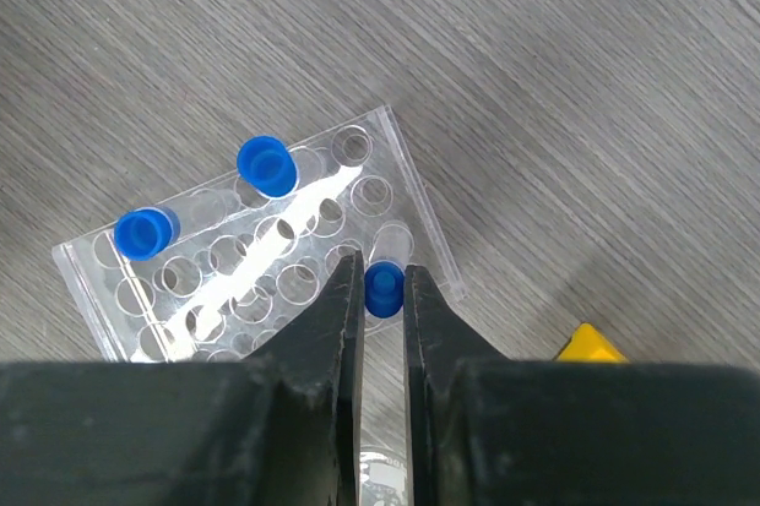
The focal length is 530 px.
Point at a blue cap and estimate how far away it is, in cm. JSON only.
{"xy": [265, 159], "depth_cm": 13.0}
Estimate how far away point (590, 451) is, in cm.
3.0
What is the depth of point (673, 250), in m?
0.226
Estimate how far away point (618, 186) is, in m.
0.223
